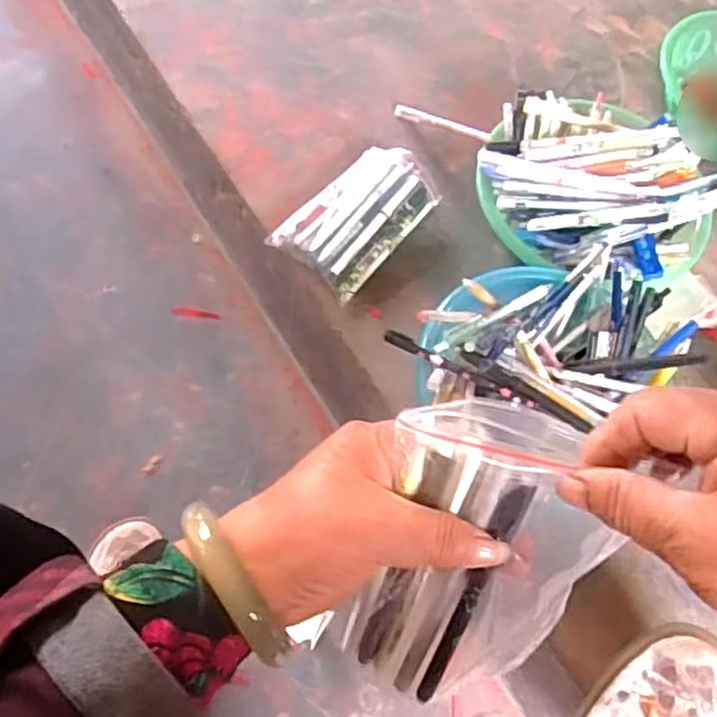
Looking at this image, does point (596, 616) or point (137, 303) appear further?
point (137, 303)

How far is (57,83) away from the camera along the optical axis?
1030 millimetres

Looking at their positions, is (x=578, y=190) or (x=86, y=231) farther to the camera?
(x=86, y=231)

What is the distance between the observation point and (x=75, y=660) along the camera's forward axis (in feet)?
0.842

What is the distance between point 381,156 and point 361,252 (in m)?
0.114

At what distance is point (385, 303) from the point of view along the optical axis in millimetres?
722

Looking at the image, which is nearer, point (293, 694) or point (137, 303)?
point (293, 694)

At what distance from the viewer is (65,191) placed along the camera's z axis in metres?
0.952

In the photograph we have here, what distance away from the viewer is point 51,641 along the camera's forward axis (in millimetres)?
260

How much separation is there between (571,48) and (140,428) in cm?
71.6

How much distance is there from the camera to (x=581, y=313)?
67.3 centimetres

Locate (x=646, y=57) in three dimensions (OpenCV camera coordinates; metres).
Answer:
(0.372, -0.388, 0.927)

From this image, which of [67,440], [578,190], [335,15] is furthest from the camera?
[335,15]

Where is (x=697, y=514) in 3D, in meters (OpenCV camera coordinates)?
(0.108, 0.049, 0.228)

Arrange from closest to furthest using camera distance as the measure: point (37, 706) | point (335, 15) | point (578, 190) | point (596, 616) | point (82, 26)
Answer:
point (37, 706) < point (596, 616) < point (578, 190) < point (335, 15) < point (82, 26)

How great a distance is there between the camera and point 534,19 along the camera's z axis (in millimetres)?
942

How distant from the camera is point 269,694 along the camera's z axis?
0.729m

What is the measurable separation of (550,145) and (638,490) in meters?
0.532

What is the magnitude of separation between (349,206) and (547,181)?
194 millimetres

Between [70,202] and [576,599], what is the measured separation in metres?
0.776

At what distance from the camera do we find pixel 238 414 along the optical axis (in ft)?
2.679

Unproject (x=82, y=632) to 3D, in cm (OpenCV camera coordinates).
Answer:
(-10.1, 10.0, 26.2)

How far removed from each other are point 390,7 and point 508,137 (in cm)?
33.8
